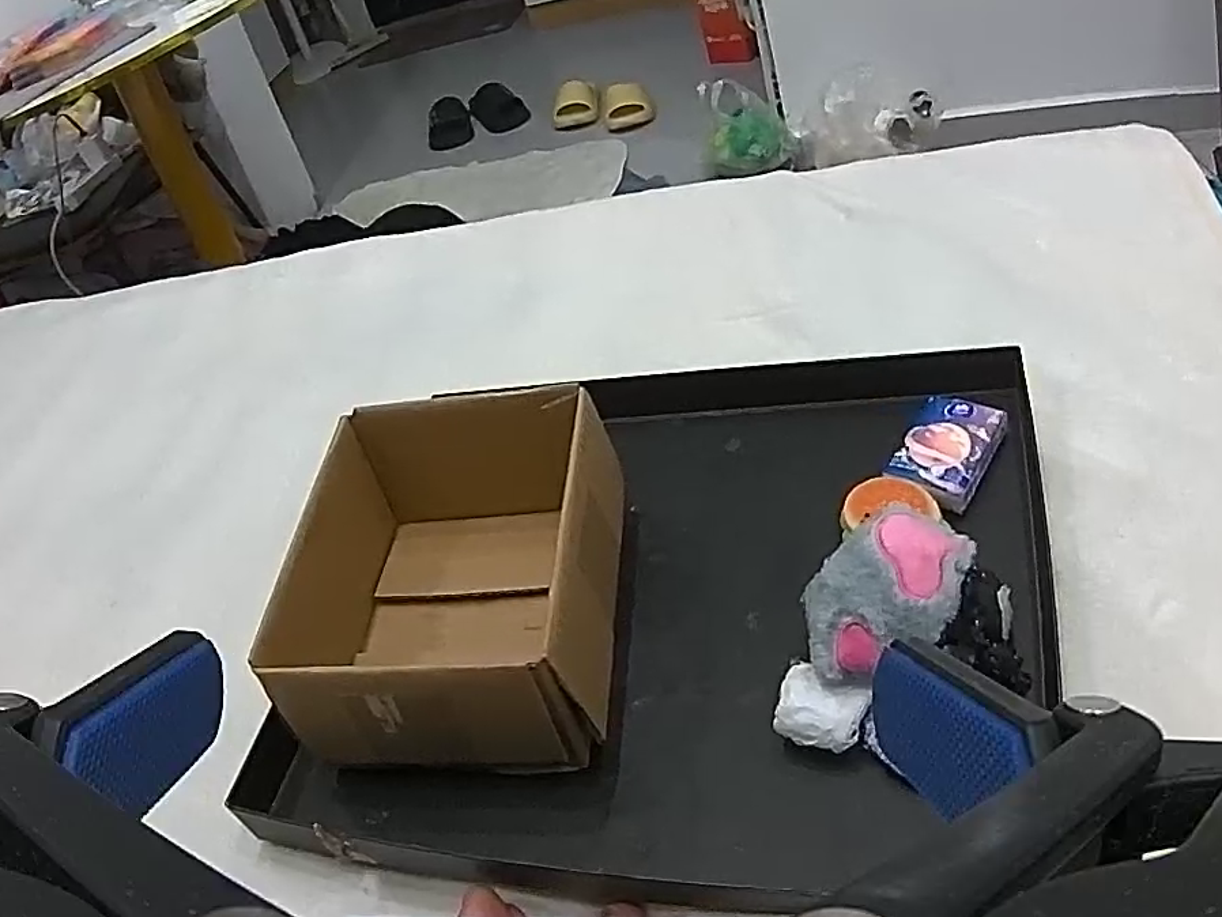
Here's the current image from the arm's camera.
If a robot planned a grasp for the cardboard box located at (437, 619) assuming it was the size of the small blue packet located at (951, 441), would it overestimate or underestimate the object's width? -> underestimate
Which is more likely to get stuck when fed through a small hole, the cardboard box located at (437, 619) or the small blue packet located at (951, 441)? -> the cardboard box
If the small blue packet located at (951, 441) had to be moved to sit on the centre marker, should it go left or right? -> left
